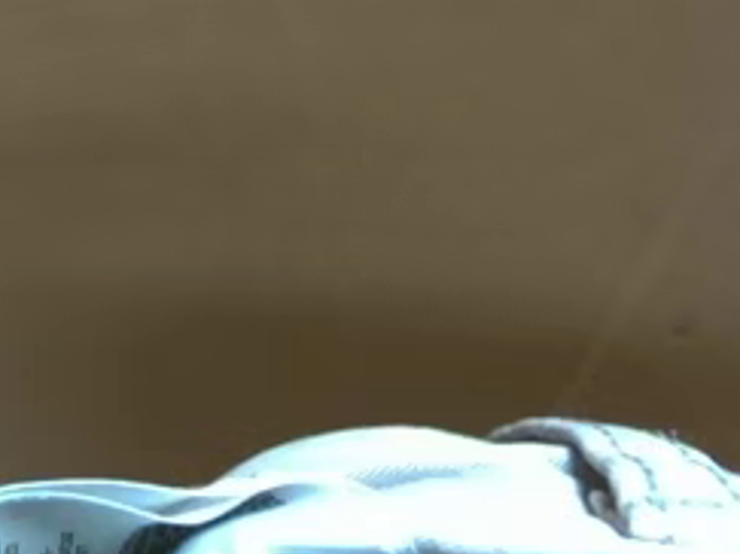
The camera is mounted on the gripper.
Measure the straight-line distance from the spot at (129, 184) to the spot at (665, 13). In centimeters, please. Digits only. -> 16.9
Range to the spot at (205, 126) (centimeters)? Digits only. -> 30.5
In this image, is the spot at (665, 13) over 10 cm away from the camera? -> Yes
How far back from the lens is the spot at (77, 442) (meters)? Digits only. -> 0.432
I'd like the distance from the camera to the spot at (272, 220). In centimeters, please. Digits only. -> 34.4
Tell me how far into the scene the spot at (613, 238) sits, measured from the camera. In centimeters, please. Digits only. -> 39.1
